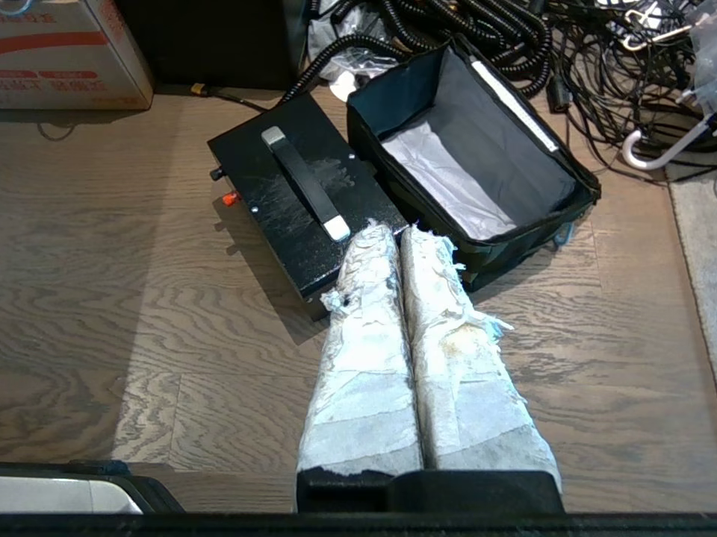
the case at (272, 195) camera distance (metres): 0.630
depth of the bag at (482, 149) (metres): 0.787
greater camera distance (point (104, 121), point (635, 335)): point (104, 121)
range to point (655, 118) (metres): 0.829
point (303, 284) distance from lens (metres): 0.593
